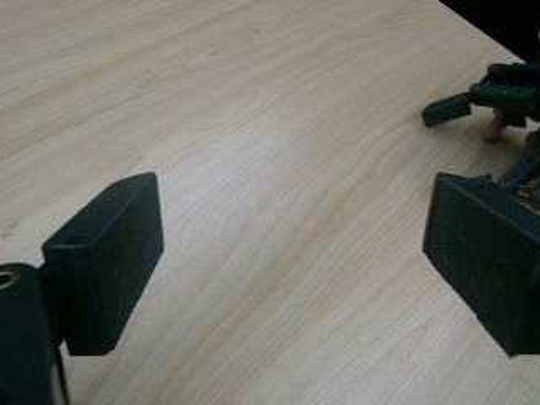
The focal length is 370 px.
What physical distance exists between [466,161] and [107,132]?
12.52 inches

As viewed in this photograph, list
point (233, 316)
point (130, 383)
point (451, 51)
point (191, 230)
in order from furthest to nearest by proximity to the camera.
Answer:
point (451, 51)
point (191, 230)
point (233, 316)
point (130, 383)

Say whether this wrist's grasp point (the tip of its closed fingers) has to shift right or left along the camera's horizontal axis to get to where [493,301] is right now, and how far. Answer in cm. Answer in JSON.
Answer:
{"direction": "right", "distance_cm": 4.5}

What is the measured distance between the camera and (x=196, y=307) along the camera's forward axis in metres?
0.241

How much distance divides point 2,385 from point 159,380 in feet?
0.630

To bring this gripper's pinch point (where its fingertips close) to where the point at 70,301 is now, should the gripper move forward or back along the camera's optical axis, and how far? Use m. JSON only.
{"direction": "back", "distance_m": 0.035}

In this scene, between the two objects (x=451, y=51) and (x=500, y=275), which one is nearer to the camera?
(x=500, y=275)

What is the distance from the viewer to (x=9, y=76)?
30.5 cm

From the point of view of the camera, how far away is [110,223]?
0.255 ft

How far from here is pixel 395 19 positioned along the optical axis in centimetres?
42.8

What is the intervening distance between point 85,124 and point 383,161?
0.253 m

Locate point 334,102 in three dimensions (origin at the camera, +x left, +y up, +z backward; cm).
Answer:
(-6.2, 9.6, -34.9)

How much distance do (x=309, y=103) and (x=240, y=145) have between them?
8.4 cm

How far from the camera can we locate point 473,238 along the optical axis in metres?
0.087

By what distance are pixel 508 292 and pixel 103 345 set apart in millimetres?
85

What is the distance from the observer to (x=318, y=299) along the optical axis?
25.5cm

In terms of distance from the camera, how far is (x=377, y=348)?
0.246 m

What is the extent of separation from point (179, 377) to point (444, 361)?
17.6 cm

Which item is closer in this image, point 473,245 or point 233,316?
point 473,245

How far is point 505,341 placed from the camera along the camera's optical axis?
7.8 cm

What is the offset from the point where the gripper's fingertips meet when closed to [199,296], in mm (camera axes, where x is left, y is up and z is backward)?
(52, -67, -137)

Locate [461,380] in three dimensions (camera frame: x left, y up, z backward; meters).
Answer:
(-0.129, -0.120, -0.245)

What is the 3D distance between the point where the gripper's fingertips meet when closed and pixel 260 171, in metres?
0.192

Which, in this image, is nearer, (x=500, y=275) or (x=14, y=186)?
(x=500, y=275)

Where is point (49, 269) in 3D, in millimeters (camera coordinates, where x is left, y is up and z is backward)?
(43, -13, -70)

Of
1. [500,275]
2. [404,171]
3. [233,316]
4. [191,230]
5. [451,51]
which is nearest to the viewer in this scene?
[500,275]

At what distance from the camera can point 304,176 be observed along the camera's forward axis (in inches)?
11.92
